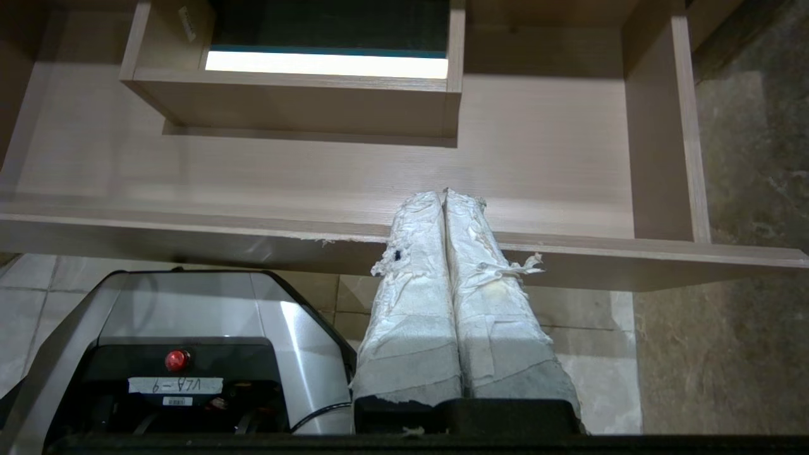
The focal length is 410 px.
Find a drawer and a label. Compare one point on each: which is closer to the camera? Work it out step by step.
Drawer: pixel (127, 187), depth ≈ 56.5 cm
Label: pixel (155, 386), depth ≈ 51.2 cm
Comparison: 51.2 < 56.5
Closer: label
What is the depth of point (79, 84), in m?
0.606
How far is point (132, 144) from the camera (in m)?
0.581
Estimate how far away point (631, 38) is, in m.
0.564
